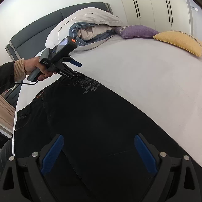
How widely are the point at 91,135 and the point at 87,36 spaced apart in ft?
2.357

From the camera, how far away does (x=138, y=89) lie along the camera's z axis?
27.2 centimetres

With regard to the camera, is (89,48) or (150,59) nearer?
(150,59)

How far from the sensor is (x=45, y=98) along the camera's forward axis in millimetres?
348

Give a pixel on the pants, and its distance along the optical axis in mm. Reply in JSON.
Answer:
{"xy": [92, 124], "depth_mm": 219}

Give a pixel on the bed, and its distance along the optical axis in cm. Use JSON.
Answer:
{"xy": [152, 80], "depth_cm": 27.6}

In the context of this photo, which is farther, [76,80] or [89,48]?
[89,48]

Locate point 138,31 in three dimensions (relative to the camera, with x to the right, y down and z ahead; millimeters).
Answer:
(326, -605, 614)

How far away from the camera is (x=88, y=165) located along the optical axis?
149 millimetres

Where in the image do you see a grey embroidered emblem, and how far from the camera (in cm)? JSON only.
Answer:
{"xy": [89, 85], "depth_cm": 31.5}

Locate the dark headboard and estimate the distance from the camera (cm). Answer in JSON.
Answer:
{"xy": [39, 35], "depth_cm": 93.4}

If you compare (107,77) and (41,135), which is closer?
(41,135)

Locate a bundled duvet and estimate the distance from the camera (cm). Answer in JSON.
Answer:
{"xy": [89, 26], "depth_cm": 61.1}

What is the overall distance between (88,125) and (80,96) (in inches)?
4.33

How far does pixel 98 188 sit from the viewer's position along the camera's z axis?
4.48 inches

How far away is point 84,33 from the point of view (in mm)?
591

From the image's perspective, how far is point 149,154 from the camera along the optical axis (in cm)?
7.0

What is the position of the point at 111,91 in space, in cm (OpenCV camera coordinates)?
(2.9, -2.7, 27.3)

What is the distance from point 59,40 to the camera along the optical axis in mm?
573

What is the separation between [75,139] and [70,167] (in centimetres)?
6.7

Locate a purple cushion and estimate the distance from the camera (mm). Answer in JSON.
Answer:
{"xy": [137, 31], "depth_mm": 616}

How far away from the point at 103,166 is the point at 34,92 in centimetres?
55.4

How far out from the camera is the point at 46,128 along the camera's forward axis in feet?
0.814
